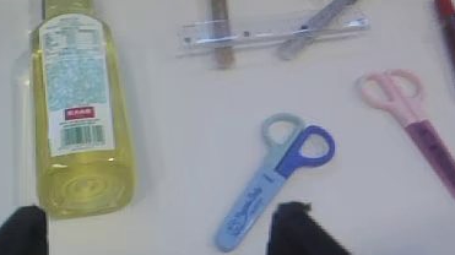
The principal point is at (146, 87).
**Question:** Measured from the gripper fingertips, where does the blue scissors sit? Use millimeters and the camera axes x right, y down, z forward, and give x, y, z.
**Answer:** (93, 19, 301)

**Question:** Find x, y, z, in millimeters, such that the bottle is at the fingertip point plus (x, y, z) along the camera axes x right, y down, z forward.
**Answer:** (-41, -5, 239)

